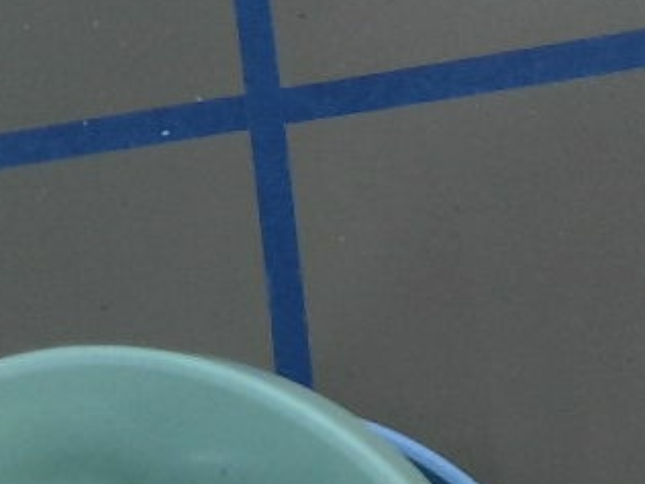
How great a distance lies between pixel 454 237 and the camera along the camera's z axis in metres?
0.244

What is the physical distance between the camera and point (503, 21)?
0.798 ft

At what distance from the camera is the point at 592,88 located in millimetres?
236

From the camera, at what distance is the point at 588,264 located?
0.234 metres

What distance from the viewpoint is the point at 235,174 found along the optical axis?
25.9 centimetres

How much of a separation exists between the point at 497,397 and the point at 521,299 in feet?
0.085

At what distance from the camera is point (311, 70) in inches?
10.06

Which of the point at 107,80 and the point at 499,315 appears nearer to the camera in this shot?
the point at 499,315

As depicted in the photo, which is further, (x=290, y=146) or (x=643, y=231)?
(x=290, y=146)

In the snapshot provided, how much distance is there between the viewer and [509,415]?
238 millimetres

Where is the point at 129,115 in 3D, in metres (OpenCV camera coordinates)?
(-0.052, -0.035, 0.268)

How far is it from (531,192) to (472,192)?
0.051 ft

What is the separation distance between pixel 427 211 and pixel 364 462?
0.082m

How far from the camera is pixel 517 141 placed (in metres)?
0.241

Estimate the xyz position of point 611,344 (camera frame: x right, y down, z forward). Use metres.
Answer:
(0.073, 0.026, 0.232)

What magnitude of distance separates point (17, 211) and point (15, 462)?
92 millimetres

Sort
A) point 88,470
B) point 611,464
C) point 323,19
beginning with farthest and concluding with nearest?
1. point 323,19
2. point 611,464
3. point 88,470

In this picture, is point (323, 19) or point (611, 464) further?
point (323, 19)

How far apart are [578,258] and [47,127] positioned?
15.0 cm

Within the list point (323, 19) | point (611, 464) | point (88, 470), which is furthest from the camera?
point (323, 19)

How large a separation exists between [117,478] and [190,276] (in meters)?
0.068

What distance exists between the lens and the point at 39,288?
0.272 metres

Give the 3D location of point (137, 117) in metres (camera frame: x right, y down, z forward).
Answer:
(-0.050, -0.034, 0.267)
